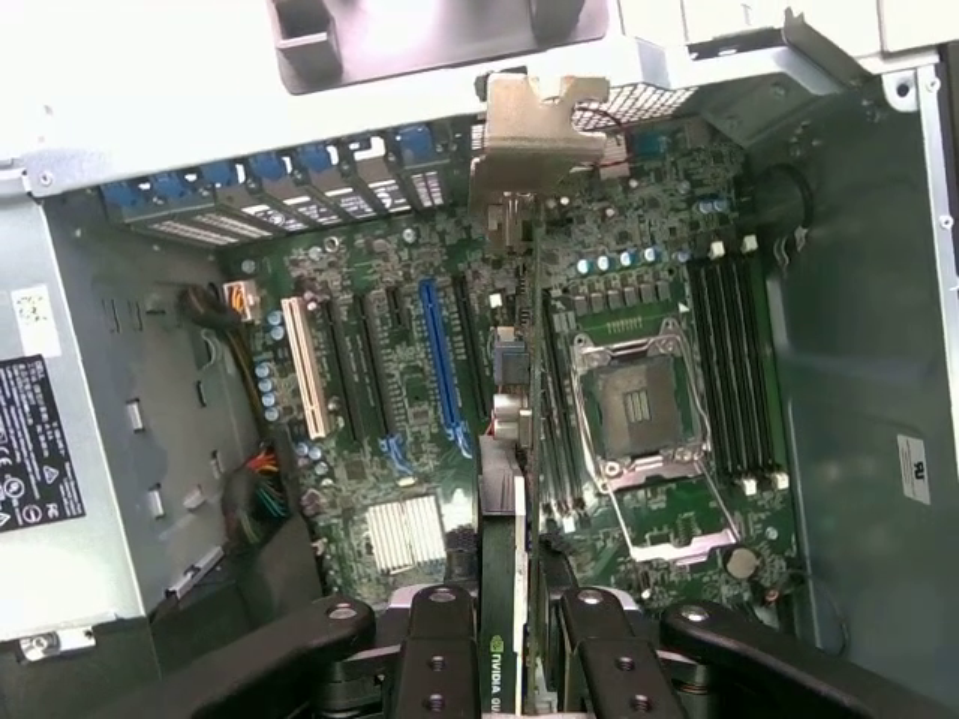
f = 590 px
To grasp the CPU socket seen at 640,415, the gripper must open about 78 millimetres.
